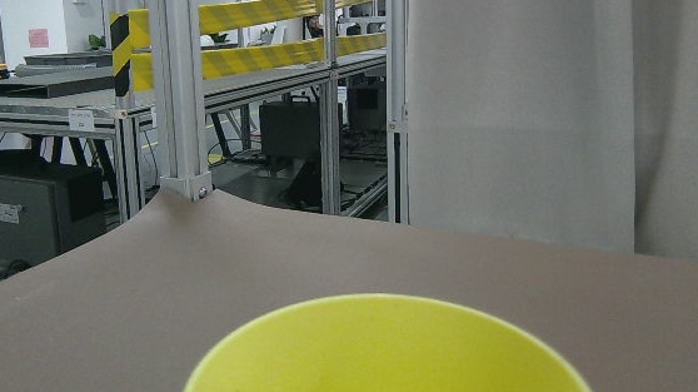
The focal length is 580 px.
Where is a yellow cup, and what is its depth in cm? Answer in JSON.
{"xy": [367, 352], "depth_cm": 15.2}
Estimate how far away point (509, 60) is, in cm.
96.4
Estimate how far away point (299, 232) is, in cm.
45.7
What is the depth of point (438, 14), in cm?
99.2
